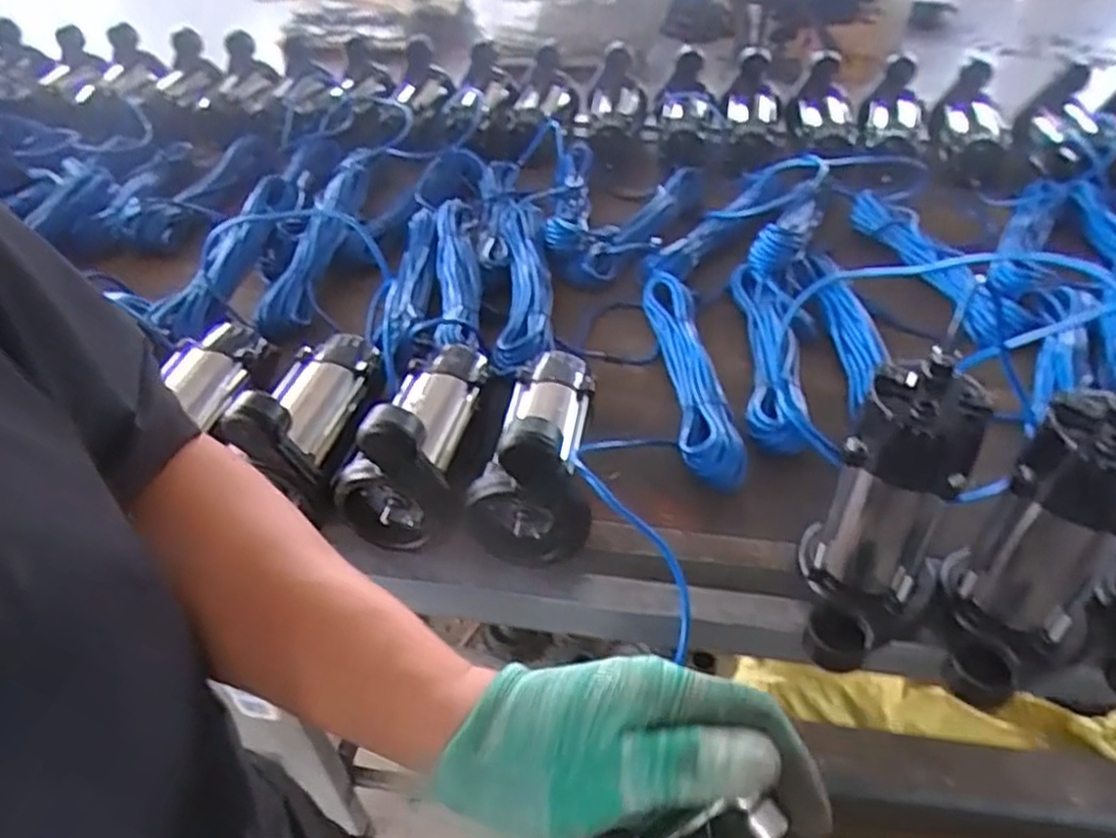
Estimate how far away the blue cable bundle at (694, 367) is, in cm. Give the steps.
Opposite edges: (652, 271), (730, 491)
True size ≈ 28.1 cm
Size in the image = √((730 − 652)² + (491 − 271)²) = 233 px
Focal length ≈ 760 px
Distance from the camera = focal length × true size / size in the image = 760 × 28.1 / 233 = 91.7 cm
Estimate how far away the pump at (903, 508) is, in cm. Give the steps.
Opposite edges: (940, 347), (831, 670)
True size ≈ 27.9 cm
Size in the image = √((940 − 831)² + (670 − 347)²) = 341 px
Distance from the camera = focal length × true size / size in the image = 760 × 27.9 / 341 = 62.2 cm
